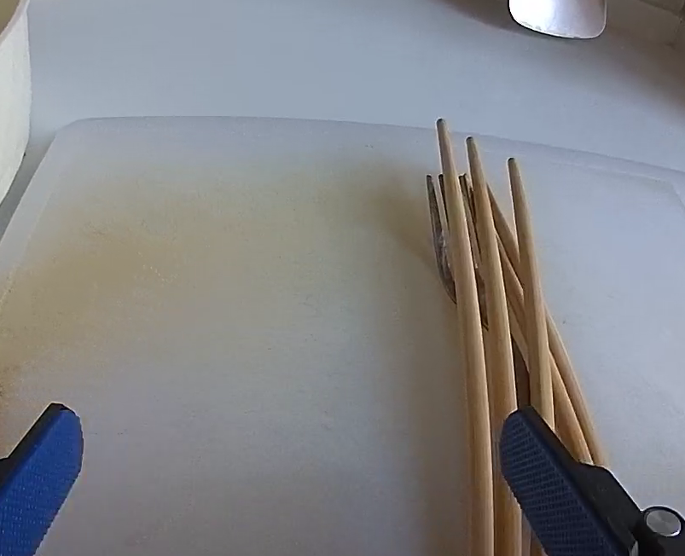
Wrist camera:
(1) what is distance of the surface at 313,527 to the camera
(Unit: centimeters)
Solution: 13.2 cm
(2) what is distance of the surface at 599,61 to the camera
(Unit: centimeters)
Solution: 38.2 cm
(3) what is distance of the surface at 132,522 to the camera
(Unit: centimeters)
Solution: 12.5 cm
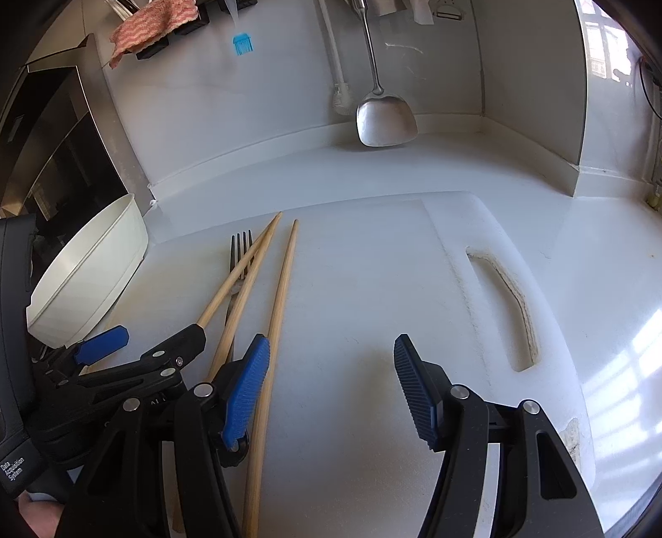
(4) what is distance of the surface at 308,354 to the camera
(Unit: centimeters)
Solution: 13.8 cm
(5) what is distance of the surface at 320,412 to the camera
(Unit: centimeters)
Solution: 11.3 cm
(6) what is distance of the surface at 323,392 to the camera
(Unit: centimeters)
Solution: 12.0 cm
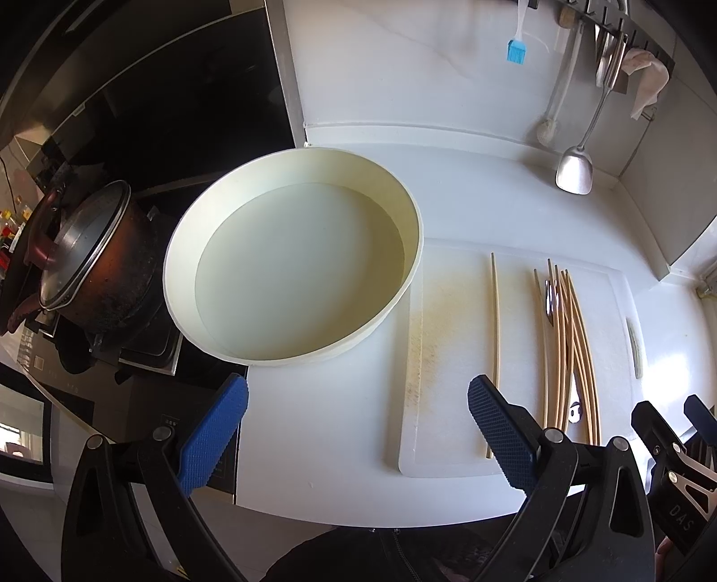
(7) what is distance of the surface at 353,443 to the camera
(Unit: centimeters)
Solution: 23.9 cm
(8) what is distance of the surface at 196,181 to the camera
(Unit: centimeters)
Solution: 44.3 cm
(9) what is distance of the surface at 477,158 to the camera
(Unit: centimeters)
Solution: 43.4 cm
